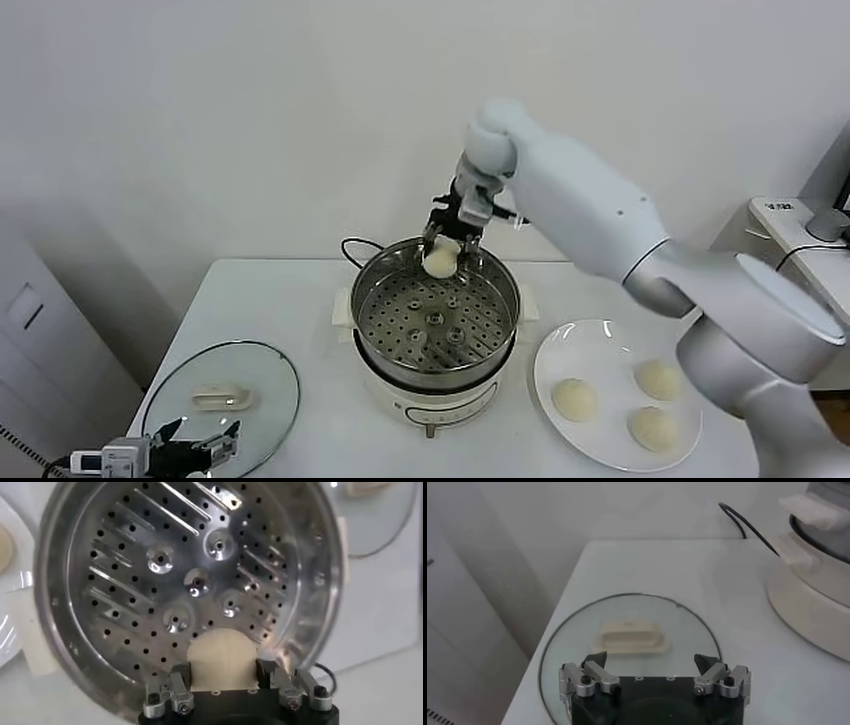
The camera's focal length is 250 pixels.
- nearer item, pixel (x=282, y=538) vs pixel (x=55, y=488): Pixel (x=55, y=488)
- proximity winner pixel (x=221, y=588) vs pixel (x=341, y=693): Pixel (x=221, y=588)
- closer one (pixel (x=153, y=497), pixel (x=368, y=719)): Pixel (x=153, y=497)
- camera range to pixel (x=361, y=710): 45.1 cm
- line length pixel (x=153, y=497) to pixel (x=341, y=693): 49.6 cm
